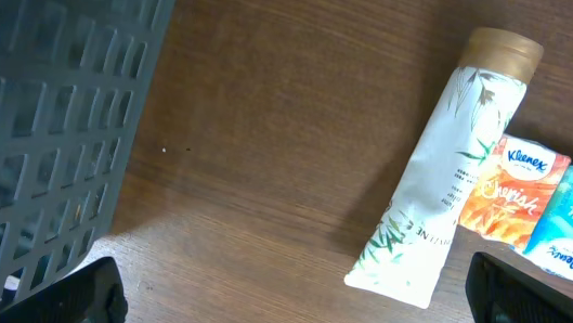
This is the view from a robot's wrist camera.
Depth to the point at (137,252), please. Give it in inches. roughly 12.7 inches
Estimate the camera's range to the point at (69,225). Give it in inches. roughly 9.3 inches
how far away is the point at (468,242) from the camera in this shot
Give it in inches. roughly 11.1 inches
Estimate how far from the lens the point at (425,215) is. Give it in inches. roughly 9.9 inches
